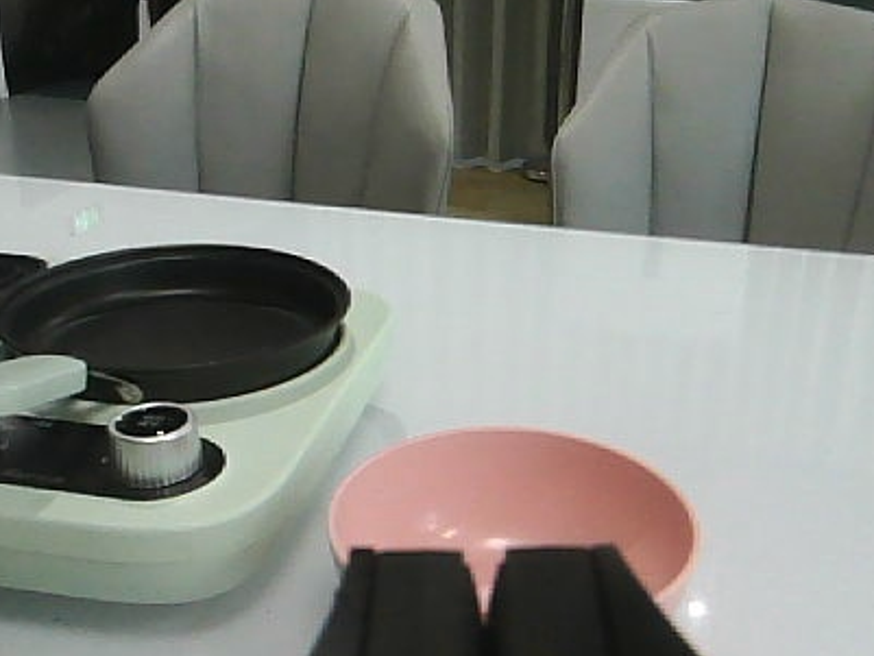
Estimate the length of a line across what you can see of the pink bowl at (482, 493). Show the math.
True size: about 13.0 cm
Edges: (330, 519), (694, 519)
Apparent size = 694 - 330 = 364 px
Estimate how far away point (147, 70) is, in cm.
135.3
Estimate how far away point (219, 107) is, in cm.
139.9
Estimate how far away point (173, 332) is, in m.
0.54
